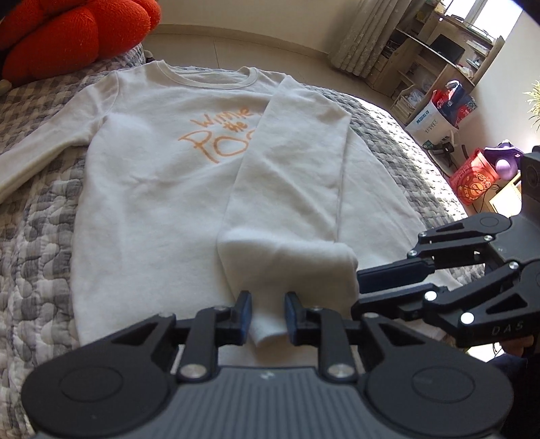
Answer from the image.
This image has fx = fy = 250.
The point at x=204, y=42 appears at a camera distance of 143.3 centimetres.
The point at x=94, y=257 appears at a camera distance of 13.6 centimetres.
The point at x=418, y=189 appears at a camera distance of 33.4 centimetres.
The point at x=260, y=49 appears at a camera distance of 163.2 centimetres.
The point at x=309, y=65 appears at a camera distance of 173.0 centimetres.
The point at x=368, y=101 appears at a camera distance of 170.9 centimetres.
